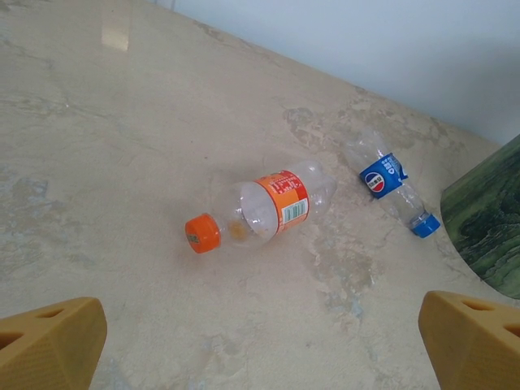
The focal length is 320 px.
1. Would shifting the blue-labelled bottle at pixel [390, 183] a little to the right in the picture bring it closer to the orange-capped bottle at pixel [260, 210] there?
No.
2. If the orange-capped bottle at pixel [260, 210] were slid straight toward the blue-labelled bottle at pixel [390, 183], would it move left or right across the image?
Right.
